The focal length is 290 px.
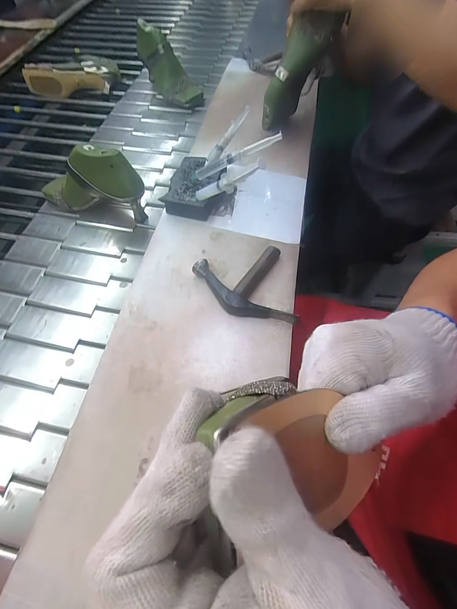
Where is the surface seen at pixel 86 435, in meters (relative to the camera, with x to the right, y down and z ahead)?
(-0.165, 0.154, 0.339)

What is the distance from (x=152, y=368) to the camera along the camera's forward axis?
0.39m

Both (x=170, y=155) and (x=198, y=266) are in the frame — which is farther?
(x=170, y=155)

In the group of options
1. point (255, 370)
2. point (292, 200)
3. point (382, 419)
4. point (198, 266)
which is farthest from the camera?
point (292, 200)

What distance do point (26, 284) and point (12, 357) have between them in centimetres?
14.1

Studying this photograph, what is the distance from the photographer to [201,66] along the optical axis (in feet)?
3.03

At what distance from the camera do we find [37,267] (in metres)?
0.55

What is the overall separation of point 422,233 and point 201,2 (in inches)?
60.65

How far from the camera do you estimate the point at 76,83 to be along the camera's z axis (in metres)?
0.84

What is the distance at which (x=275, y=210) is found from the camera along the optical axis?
1.726 feet

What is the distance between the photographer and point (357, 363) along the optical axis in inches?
6.87

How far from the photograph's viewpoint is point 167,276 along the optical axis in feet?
1.50

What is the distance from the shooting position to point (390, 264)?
97.1 cm

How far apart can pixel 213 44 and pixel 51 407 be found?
1.23m

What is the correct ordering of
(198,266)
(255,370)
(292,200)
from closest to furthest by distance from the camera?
(255,370)
(198,266)
(292,200)

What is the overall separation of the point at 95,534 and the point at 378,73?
1.09 meters

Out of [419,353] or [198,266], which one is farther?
[198,266]

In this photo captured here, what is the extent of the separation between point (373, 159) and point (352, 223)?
0.530 ft

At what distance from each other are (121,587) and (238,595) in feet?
0.13

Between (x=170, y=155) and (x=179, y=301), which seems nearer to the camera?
(x=179, y=301)

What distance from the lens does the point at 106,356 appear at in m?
0.39

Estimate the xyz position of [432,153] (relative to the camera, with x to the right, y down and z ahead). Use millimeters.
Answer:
(436, -324, 621)

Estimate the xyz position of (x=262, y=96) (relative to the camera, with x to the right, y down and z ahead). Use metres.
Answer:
(0.088, -0.539, 0.754)
